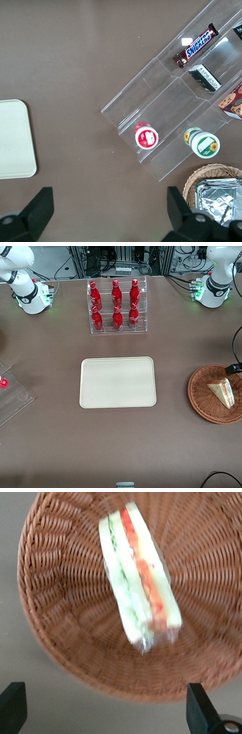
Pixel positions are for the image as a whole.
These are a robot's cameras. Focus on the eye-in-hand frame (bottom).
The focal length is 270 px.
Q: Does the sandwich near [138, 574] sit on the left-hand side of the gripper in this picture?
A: No
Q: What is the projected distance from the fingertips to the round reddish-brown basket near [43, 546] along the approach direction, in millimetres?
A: 152 millimetres
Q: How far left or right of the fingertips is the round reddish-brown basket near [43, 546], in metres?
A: Left by 0.081 metres
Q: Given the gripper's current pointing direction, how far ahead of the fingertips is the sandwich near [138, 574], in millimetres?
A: 85 millimetres
